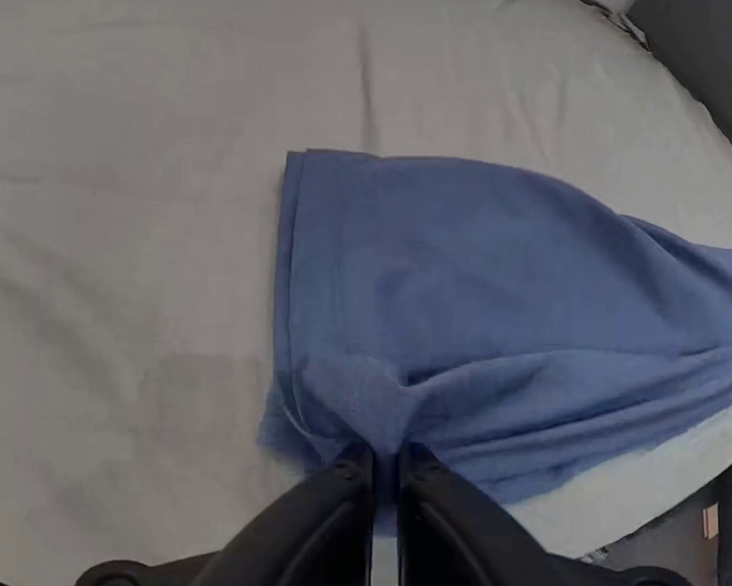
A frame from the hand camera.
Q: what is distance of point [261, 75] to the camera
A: Looks like 8.8in.
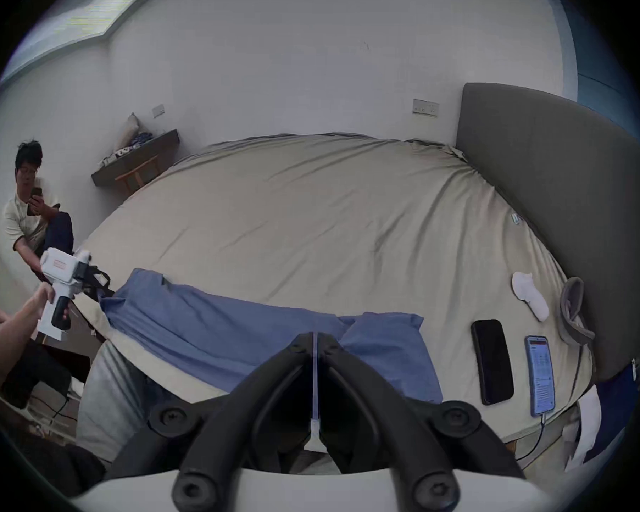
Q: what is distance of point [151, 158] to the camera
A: Looks like 44.1in.
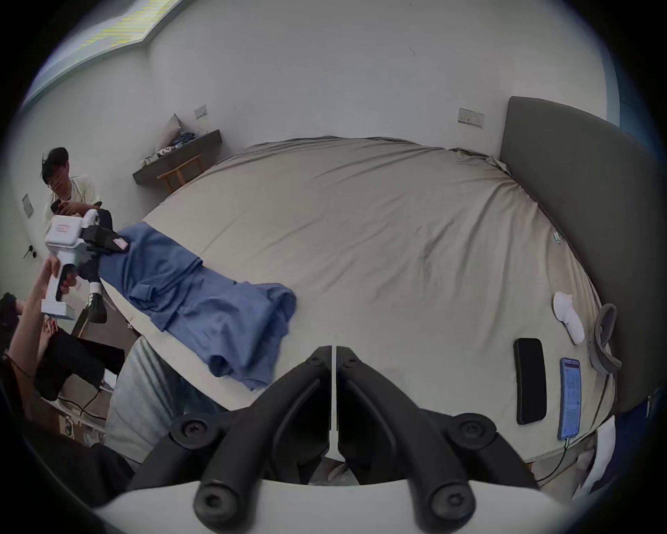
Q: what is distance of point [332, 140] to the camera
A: Looks like 45.0in.
